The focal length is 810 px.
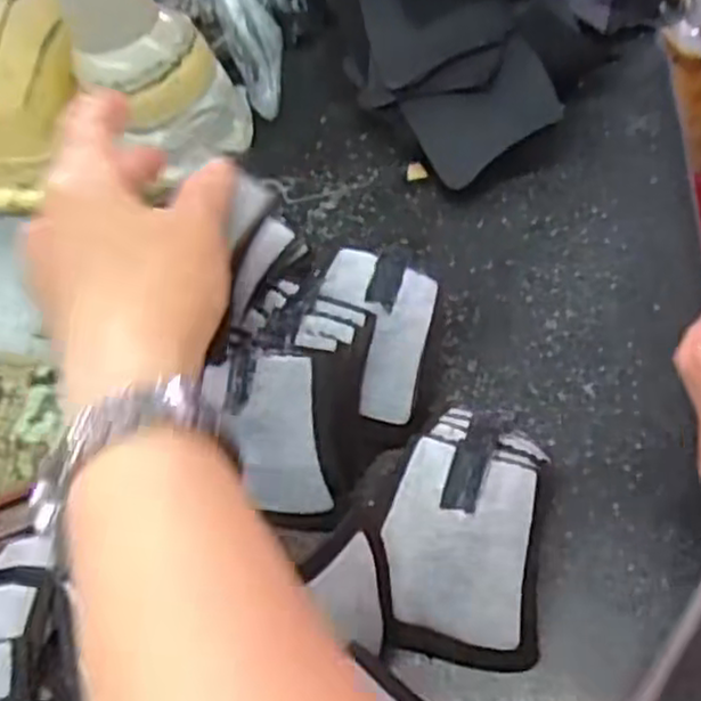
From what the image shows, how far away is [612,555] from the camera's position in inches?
12.98

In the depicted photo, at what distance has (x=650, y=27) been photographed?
0.50 m

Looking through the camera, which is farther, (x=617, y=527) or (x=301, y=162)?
(x=301, y=162)

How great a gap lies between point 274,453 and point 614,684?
0.516ft

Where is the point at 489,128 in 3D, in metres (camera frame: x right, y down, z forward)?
(0.078, -0.124, 0.435)

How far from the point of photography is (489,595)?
0.30 m

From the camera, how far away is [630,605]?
0.32m

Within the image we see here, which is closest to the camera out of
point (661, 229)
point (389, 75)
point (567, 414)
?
point (567, 414)

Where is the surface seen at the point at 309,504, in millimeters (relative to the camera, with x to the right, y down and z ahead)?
(-15, 62, 346)

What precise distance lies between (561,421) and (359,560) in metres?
0.12

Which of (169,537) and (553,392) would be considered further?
(553,392)

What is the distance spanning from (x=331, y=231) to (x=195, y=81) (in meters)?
0.11

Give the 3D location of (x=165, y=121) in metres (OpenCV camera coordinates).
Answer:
(-0.097, -0.124, 0.445)

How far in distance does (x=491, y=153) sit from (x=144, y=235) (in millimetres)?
223

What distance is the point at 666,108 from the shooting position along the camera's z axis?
457mm

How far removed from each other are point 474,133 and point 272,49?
141 millimetres

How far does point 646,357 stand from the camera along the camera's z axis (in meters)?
0.37

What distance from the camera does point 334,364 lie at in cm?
33.7

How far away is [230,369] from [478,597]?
13.0 centimetres

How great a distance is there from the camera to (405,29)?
45.1cm

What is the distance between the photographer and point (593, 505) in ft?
1.12

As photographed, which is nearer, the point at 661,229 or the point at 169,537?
the point at 169,537

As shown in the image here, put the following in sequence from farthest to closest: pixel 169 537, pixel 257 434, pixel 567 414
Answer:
pixel 567 414, pixel 257 434, pixel 169 537
